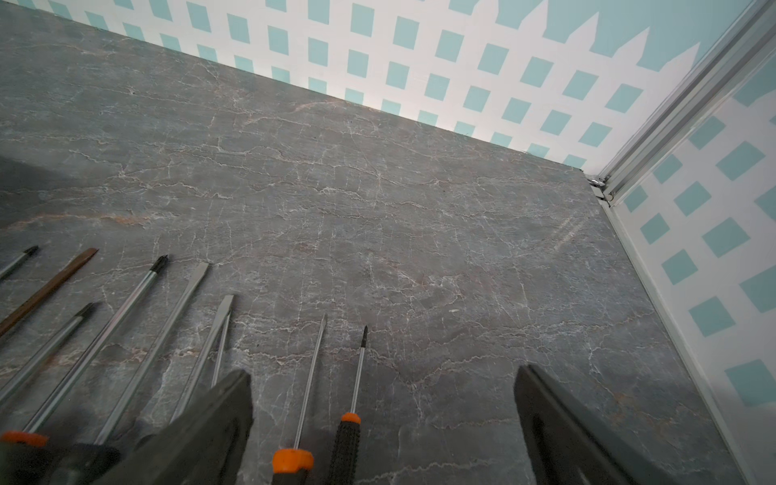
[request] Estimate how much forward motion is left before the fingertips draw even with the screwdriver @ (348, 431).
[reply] 2.2cm
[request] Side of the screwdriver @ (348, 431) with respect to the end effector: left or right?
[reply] left
